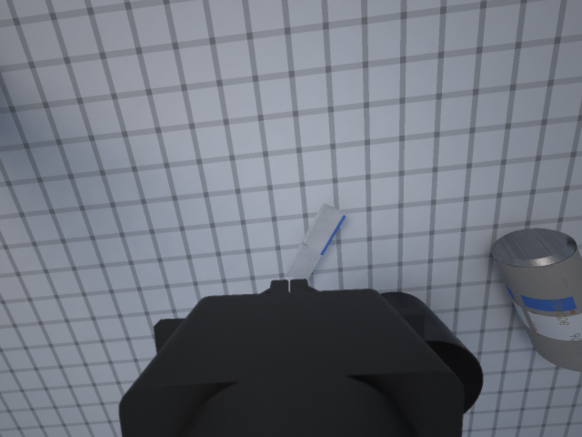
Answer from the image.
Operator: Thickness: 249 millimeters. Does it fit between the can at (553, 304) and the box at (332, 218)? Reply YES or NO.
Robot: NO
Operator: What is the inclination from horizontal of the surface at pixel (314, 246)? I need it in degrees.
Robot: 0
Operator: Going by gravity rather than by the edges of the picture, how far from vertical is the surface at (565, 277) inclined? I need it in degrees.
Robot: 83
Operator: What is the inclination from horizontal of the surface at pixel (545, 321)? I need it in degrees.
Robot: 55
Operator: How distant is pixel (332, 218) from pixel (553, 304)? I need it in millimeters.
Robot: 198
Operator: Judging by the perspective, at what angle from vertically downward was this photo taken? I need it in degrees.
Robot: 15
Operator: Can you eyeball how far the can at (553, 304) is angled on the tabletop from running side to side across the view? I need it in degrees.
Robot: 58
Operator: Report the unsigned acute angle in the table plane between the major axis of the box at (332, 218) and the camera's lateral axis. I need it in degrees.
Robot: 63
